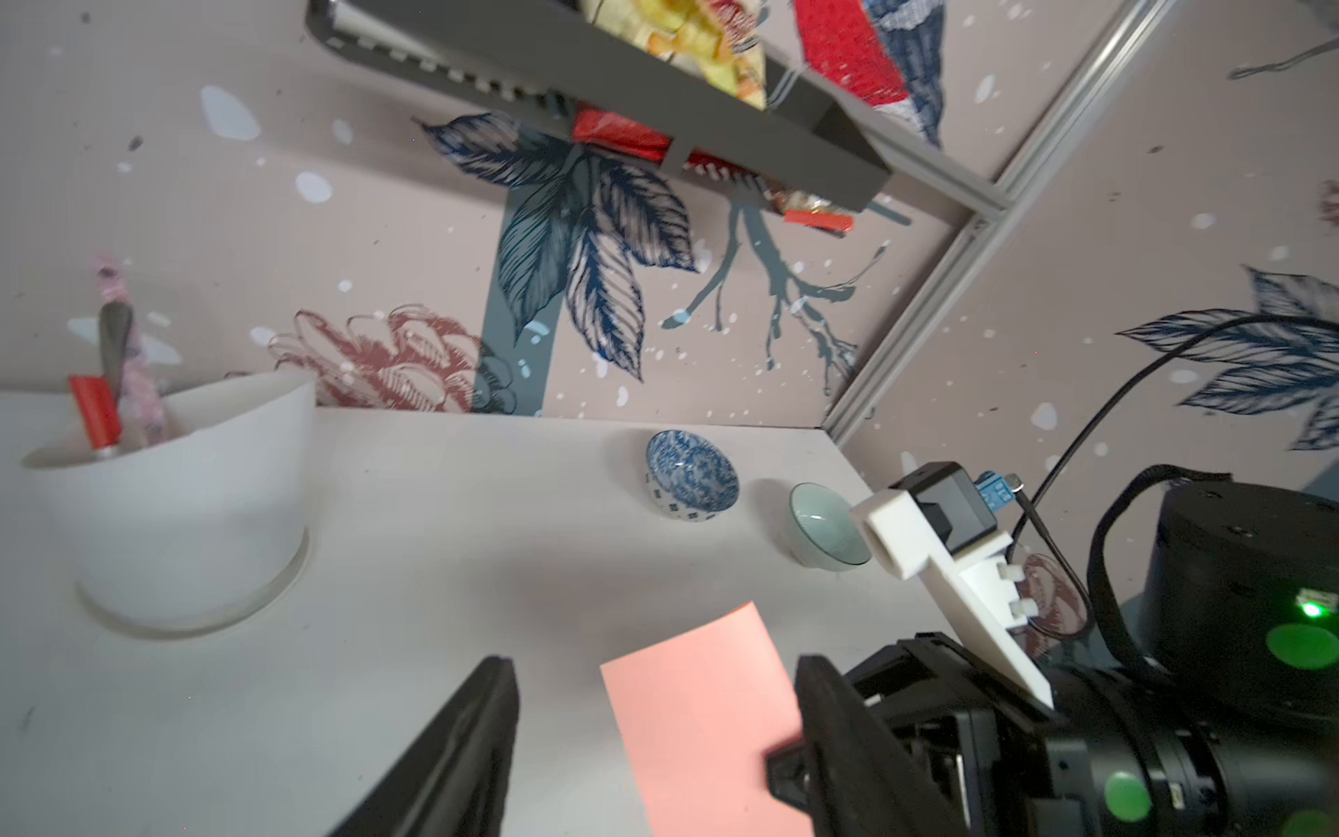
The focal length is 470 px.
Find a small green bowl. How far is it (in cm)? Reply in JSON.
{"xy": [830, 524], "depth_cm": 61.3}
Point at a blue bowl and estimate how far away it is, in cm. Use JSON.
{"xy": [690, 472], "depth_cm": 59.5}
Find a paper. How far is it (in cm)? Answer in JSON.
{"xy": [699, 692], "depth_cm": 20.7}
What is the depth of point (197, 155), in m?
0.346
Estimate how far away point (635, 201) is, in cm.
51.1
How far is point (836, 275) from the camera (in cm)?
71.0
